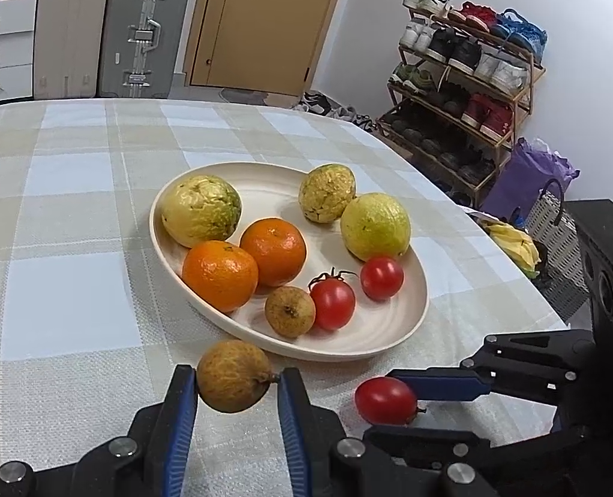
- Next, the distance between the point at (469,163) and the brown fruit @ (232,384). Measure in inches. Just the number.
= 65.1
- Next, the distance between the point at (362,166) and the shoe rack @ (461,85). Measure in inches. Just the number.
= 53.8
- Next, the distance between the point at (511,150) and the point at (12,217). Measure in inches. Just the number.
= 67.2
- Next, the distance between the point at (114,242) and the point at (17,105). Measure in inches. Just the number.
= 12.5
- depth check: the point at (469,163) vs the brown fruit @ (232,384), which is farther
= point at (469,163)
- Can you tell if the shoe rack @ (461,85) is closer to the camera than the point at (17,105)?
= nope
